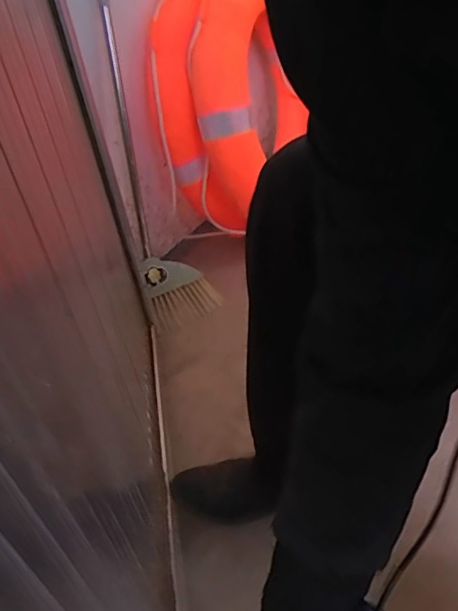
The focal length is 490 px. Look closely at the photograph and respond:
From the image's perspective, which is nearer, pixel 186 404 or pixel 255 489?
pixel 255 489

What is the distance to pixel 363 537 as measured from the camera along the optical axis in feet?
1.292

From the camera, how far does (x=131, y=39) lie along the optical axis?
3.363 feet

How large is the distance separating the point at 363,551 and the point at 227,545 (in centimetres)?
34.0

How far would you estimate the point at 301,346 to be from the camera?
16.59 inches

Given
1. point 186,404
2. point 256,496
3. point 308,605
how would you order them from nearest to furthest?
point 308,605
point 256,496
point 186,404

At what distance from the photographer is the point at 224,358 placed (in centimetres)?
102.4

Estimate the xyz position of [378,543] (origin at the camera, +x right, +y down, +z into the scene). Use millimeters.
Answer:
(122, 193, 397)

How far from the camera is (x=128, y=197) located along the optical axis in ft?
3.500

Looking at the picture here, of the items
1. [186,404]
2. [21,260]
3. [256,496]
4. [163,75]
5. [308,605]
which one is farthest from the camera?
[163,75]

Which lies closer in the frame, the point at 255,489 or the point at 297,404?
the point at 297,404

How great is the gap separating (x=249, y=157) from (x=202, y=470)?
67.2 cm

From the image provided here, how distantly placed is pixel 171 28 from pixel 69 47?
0.372 meters

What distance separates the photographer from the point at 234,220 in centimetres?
108.2

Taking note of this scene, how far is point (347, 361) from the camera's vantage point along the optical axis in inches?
14.52

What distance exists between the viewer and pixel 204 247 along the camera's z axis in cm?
137.8

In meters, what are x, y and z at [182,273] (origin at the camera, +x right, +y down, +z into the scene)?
(-0.101, -0.070, 1.068)

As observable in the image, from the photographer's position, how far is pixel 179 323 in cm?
109.7

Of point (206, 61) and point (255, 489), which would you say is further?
point (206, 61)

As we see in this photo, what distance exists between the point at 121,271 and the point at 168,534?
47.4 centimetres

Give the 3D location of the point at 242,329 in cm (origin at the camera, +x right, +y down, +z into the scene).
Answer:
(3.1, 5.4, 109.0)

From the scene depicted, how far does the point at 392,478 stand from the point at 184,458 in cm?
49.3

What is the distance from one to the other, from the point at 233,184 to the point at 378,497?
800 mm
